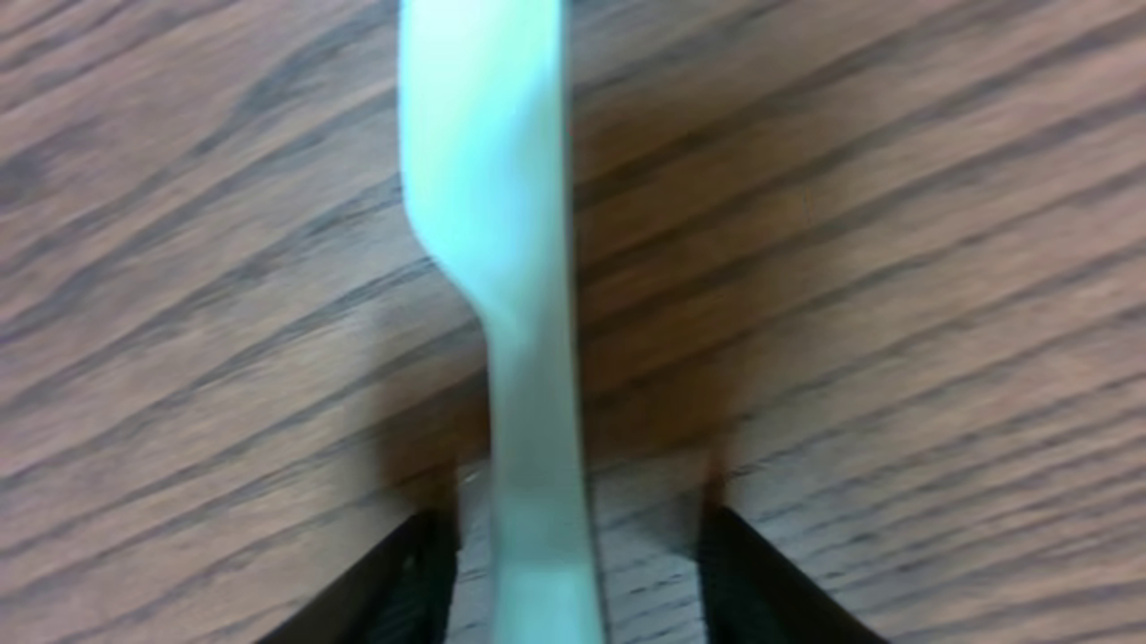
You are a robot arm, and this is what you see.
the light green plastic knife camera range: 3.0 in.
